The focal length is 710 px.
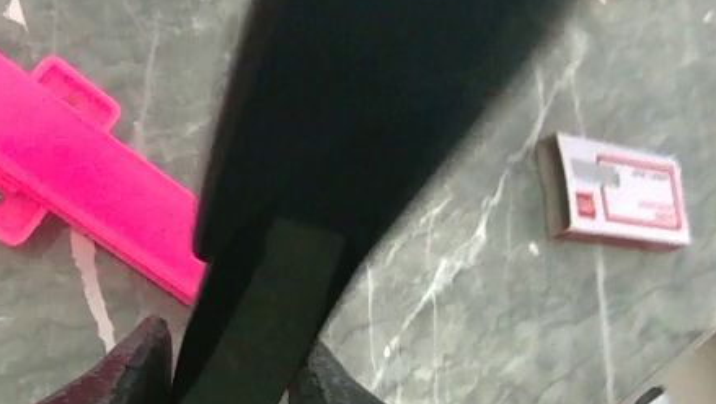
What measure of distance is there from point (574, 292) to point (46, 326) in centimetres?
19.3

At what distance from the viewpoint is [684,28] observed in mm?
373

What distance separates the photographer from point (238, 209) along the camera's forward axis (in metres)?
0.088

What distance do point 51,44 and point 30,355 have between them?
9.0cm

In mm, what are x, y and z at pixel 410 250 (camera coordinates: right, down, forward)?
(17, 17, 243)

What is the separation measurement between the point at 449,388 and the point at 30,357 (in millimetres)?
132

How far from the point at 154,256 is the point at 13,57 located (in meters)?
0.072

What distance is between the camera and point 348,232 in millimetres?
89

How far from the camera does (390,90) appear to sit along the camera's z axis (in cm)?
7.4

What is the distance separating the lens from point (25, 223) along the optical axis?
0.170 metres

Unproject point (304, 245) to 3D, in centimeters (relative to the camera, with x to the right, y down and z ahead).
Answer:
(-0.7, 0.6, 9.1)

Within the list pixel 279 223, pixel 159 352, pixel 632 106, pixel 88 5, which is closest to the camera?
pixel 279 223

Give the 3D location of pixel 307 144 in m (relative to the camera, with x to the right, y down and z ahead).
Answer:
(-0.006, -0.006, 0.079)

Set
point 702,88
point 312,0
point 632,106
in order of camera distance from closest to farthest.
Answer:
point 312,0
point 632,106
point 702,88

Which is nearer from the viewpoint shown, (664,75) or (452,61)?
(452,61)

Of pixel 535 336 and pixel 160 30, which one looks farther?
pixel 535 336

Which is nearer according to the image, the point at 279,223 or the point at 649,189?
the point at 279,223

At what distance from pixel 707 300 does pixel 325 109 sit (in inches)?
11.36

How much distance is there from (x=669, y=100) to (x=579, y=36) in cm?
5.7

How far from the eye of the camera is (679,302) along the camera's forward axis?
30.7 cm

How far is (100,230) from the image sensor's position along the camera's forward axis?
17.2 cm

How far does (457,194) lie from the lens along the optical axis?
0.262 metres

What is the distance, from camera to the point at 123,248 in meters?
0.174
